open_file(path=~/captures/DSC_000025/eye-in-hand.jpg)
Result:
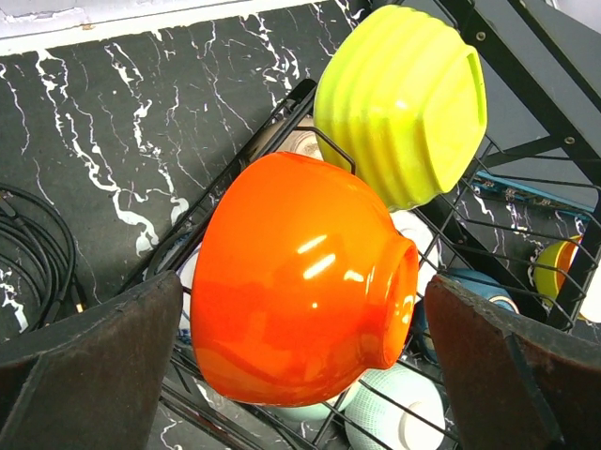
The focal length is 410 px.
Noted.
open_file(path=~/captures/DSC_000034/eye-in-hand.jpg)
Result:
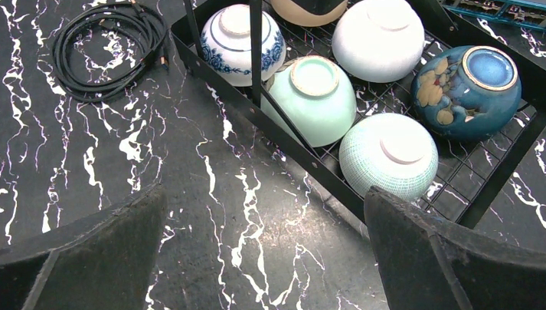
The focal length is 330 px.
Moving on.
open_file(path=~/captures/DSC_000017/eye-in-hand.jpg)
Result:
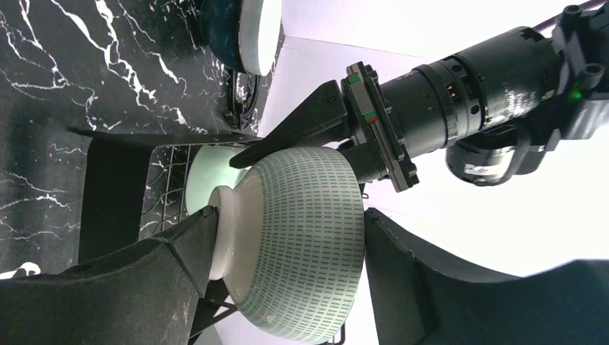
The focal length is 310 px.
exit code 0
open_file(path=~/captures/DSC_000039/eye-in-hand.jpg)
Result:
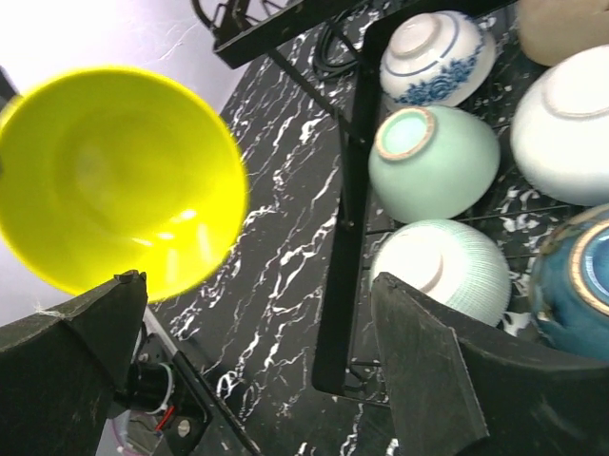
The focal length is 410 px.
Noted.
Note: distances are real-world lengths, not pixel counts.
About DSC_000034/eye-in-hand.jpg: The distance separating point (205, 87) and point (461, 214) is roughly 358 mm.
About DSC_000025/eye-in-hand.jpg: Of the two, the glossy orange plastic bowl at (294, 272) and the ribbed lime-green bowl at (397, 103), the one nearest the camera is the glossy orange plastic bowl.
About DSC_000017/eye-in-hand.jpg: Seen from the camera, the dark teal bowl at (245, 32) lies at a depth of 359 mm.
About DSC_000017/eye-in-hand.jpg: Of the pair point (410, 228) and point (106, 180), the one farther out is point (410, 228).
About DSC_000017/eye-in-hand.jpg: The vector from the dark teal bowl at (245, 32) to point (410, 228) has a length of 567 mm.
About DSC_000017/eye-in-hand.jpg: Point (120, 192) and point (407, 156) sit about 208 mm from each other.
